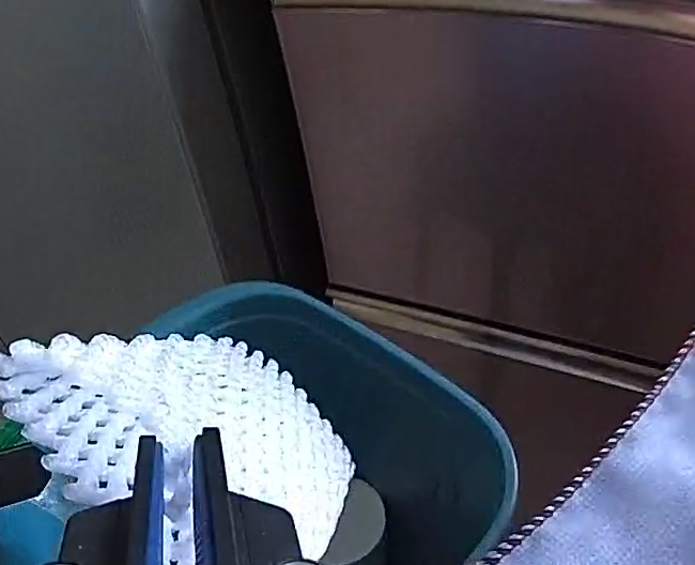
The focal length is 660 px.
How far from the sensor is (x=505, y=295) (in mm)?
589

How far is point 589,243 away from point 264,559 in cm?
47.5

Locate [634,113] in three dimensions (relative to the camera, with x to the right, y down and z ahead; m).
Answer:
(0.208, -0.114, 0.422)

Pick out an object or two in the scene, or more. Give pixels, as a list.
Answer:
- white foam fruit net (168, 399)

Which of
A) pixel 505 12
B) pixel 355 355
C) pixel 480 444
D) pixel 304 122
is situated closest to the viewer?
pixel 480 444

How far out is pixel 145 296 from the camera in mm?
671

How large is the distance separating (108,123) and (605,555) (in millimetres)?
498

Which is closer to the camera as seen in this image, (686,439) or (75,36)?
(686,439)

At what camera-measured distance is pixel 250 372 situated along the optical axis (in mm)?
199

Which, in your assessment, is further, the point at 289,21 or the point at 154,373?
the point at 289,21

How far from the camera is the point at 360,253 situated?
0.63 m

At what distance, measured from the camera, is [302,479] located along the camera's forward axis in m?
0.17

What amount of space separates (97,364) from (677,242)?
0.45 m

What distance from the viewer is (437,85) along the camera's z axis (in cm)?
47.9

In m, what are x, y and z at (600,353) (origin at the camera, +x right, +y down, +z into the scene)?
(0.238, 0.063, 0.576)

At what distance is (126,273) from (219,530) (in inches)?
23.88

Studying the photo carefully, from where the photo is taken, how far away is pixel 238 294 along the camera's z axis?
32.8 centimetres

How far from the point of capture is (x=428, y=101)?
19.38 inches
